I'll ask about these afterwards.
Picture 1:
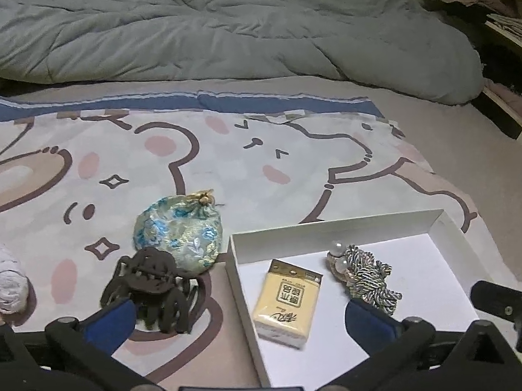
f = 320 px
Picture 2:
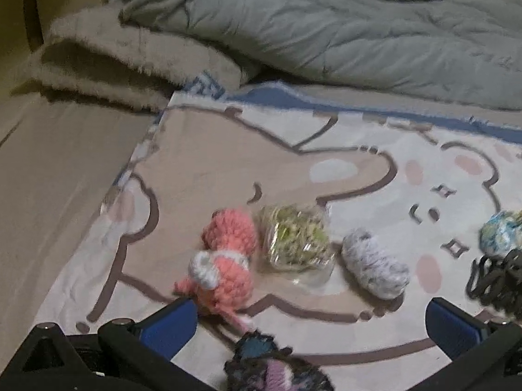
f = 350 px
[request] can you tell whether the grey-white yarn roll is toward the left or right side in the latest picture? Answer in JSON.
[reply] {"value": "right"}
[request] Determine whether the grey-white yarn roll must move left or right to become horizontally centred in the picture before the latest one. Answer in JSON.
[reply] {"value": "right"}
